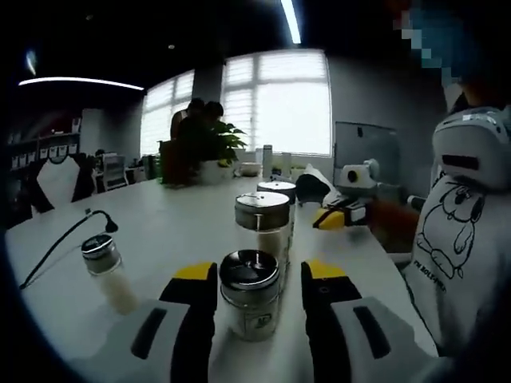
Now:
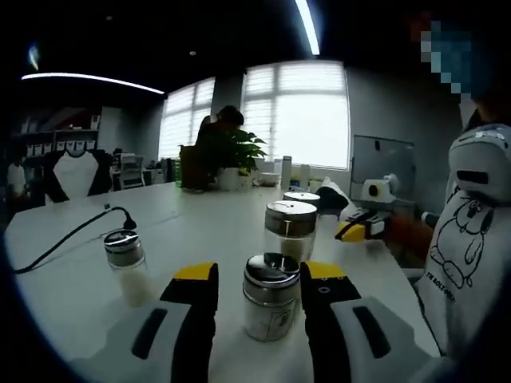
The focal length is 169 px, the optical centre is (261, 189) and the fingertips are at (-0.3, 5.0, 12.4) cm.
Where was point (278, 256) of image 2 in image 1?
[252, 252]
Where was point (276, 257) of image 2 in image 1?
[251, 254]
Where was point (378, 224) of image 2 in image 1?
[358, 210]
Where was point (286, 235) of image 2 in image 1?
[258, 230]
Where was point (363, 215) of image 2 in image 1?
[343, 201]
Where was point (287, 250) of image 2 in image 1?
[263, 245]
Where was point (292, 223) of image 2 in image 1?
[263, 216]
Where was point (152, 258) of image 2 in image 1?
[133, 259]
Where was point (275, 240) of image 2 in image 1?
[250, 235]
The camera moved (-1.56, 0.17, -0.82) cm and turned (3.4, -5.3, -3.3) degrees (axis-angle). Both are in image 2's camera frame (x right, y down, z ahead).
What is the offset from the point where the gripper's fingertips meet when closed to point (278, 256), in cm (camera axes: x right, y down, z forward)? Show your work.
Match in image 1: (252, 252)
Lens distortion: too large to triangulate
Estimated depth: about 13.1 cm
Right of the camera: about 1.4 cm
Down from the camera: about 5.5 cm
From the fingertips = (right, down, depth) - fingertips = (1.4, 5.5, 13.1) - (-0.3, 5.0, 12.4) = (1.7, 0.5, 0.7) cm
Between the fingers? maybe
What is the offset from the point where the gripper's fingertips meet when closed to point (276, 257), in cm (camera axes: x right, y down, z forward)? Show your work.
Match in image 1: (251, 254)
Lens distortion: too large to triangulate
Estimated depth: about 13.0 cm
Right of the camera: about 1.3 cm
Down from the camera: about 5.5 cm
From the fingertips = (right, down, depth) - fingertips = (1.3, 5.5, 13.0) - (-0.3, 5.0, 12.4) = (1.6, 0.5, 0.6) cm
Between the fingers? maybe
